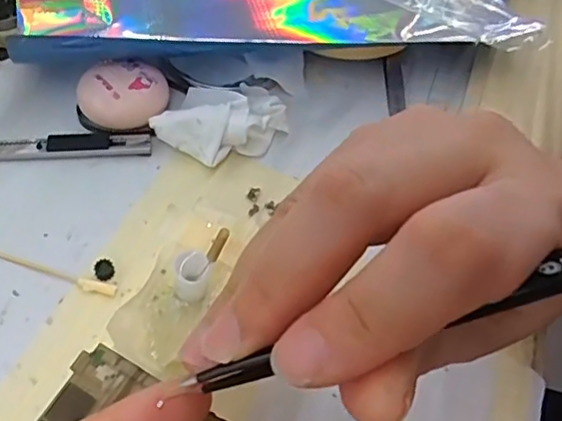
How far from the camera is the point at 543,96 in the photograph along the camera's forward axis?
1.225 feet

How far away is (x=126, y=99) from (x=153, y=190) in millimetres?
53

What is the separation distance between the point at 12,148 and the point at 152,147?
7.3 cm

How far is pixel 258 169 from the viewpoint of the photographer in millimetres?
308

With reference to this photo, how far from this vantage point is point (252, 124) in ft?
1.00

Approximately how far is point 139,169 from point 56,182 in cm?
4.2

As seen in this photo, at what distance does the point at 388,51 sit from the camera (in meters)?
0.37

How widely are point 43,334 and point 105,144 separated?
10.6cm

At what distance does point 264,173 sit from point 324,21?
0.418 ft

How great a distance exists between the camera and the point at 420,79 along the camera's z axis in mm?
368

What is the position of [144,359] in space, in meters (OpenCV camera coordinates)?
(-0.047, 0.051, 0.200)

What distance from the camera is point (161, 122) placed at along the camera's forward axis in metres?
0.30

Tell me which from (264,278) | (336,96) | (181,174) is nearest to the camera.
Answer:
(264,278)

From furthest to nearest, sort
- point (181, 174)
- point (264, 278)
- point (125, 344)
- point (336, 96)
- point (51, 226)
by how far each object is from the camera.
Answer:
point (336, 96) > point (181, 174) > point (51, 226) > point (125, 344) > point (264, 278)

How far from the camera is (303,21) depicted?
38.3cm

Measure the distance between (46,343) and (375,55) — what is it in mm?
256

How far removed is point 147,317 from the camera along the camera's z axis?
21.6 centimetres

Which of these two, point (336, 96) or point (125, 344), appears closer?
point (125, 344)

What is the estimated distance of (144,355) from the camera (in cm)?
20.2

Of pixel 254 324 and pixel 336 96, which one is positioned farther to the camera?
pixel 336 96

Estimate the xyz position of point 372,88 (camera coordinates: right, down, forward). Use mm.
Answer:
(55, -74, 363)

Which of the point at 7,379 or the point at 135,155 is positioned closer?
the point at 7,379

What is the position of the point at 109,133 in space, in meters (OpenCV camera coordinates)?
(-0.092, -0.041, 0.308)
